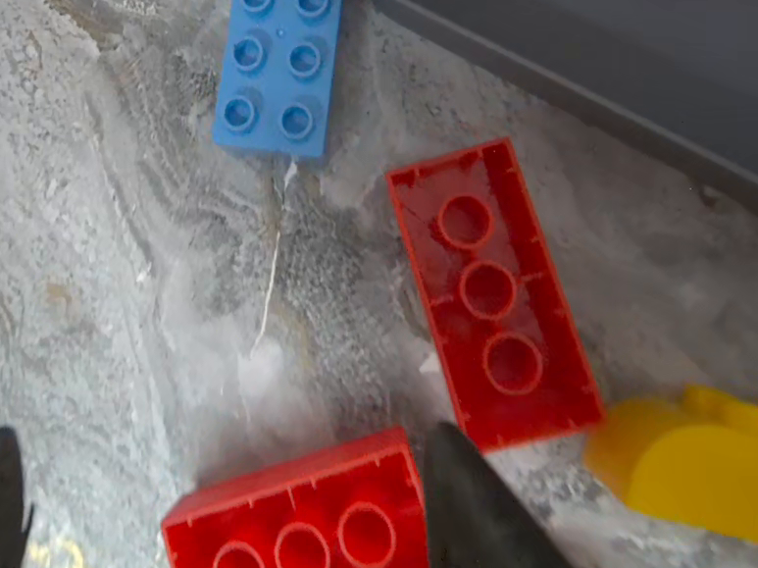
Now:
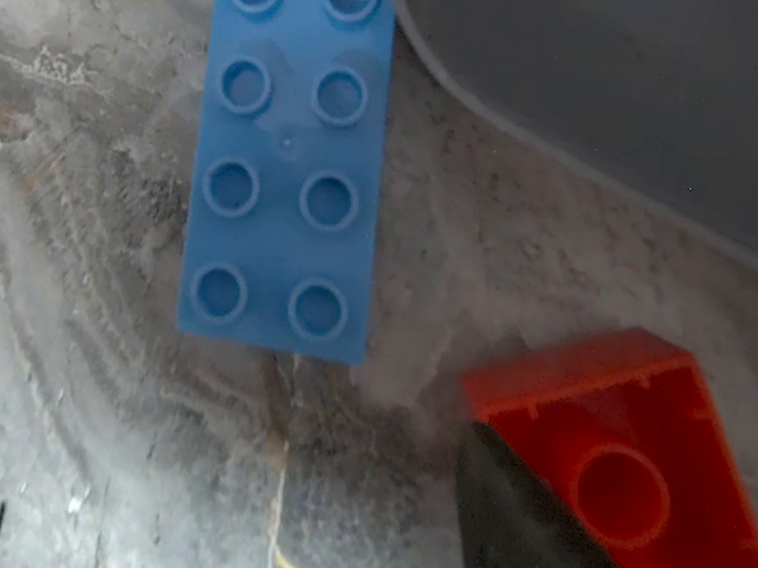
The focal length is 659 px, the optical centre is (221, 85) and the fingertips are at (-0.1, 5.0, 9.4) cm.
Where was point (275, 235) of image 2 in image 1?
[272, 79]
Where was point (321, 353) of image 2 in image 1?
[298, 150]
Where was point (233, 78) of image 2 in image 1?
out of view
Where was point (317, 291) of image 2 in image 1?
[295, 110]
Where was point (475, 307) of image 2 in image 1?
[398, 145]
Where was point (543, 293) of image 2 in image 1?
[441, 136]
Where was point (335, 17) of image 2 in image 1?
out of view
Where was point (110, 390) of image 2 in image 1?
[166, 204]
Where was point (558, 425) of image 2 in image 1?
[430, 181]
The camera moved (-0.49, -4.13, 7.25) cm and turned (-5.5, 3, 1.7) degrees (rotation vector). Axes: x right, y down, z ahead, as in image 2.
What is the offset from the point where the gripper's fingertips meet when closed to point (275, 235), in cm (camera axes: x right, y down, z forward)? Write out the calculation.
Match in image 1: (272, 79)
Lens distortion: small
With the camera's turn undone = (272, 79) rotated by (5.5, -3, -1.7) degrees = (236, 15)
Disparity in y = 15 - 235 = -220 px
Pixels from centre = 15 - 85 = -70 px
Depth = (focal length * move down - pixels from centre * move ahead) / disparity = (659 * (-4.13) - (-70) * 7.25) / (-220) = (-2721.67 - (-507.5)) / (-220) = -2214.17 / (-220) = 10.1 cm
Right of the camera: about 0.8 cm
Down from the camera: about 2.1 cm
From the fingertips = (right, down, depth) - fingertips = (0.8, 2.1, 10.1) - (-0.1, 5.0, 9.4) = (0.9, -2.9, 0.7) cm
Would closing now pinch that exact spot? no
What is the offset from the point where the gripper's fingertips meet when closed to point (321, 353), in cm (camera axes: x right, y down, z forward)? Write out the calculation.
Match in image 1: (298, 150)
Lens distortion: small
With the camera's turn undone = (298, 150) rotated by (5.5, -3, -1.7) degrees = (264, 85)
Disparity in y = 85 - 353 = -268 px
Pixels from centre = 85 - 85 = 0 px
Depth = (focal length * move down - pixels from centre * move ahead) / disparity = (659 * (-4.13) - 0 * 7.25) / (-268) = (-2721.67 - 0) / (-268) = -2721.67 / (-268) = 10.2 cm
Right of the camera: about 1.5 cm
Down from the camera: about 3.9 cm
From the fingertips = (right, down, depth) - fingertips = (1.5, 3.9, 10.2) - (-0.1, 5.0, 9.4) = (1.6, -1.1, 0.8) cm
Would closing now pinch that exact spot? maybe
